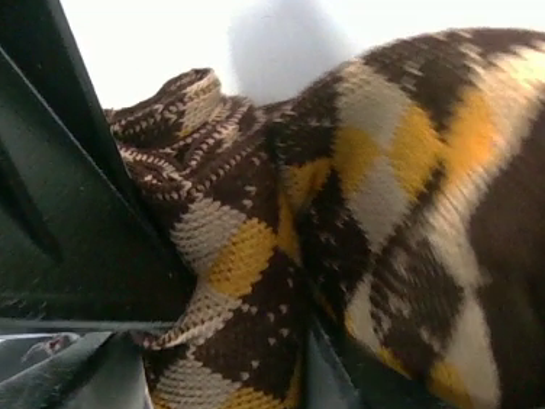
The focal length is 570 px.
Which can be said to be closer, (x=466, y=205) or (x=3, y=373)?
(x=466, y=205)

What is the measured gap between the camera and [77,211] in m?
0.09

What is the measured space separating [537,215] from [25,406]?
0.08 metres

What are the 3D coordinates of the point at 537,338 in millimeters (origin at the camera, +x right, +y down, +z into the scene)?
(37, 19, 81)

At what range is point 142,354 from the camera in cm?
12.1

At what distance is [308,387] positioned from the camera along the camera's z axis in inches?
5.00

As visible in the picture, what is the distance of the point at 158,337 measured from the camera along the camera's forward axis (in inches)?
4.39

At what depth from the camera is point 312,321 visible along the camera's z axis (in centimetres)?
12.5

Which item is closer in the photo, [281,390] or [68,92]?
[68,92]

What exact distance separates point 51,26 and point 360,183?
55 millimetres

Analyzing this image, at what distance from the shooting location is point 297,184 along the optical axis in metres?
0.11

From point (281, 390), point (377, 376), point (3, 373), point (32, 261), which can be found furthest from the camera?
point (3, 373)

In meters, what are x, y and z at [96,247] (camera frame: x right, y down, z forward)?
(-0.027, 0.007, 0.086)

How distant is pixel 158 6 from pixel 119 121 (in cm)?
5.5

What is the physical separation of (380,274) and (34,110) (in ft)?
0.20

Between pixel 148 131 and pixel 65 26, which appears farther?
pixel 148 131

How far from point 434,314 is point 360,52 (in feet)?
0.17

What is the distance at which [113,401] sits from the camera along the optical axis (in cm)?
10.7

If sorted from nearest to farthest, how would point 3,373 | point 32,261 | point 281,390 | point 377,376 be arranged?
point 32,261
point 377,376
point 281,390
point 3,373

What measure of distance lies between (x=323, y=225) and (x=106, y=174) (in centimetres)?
4.1

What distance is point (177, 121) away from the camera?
108 millimetres

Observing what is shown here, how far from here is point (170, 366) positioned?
115 mm

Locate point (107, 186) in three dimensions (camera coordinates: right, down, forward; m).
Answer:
(-0.028, -0.003, 0.094)
